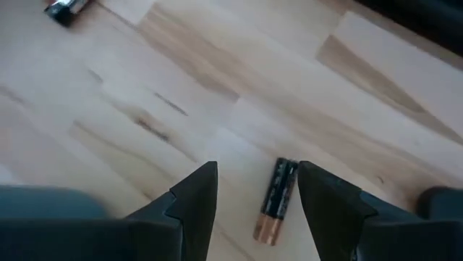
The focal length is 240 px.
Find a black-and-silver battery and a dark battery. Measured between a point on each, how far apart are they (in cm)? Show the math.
Black-and-silver battery: at (60, 14), depth ≈ 16.3 cm
Dark battery: at (273, 207), depth ≈ 13.3 cm
Gap in the image plane ≈ 19.2 cm
Depth gap = 16.3 - 13.3 = 3.0 cm
Straight-line distance = √(gap in the image plane² + depth gap²) = √(19.2² + 3.0²) = 19.4 cm
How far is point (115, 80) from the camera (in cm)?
16.1
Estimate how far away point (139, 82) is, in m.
0.159
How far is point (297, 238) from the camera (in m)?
0.134
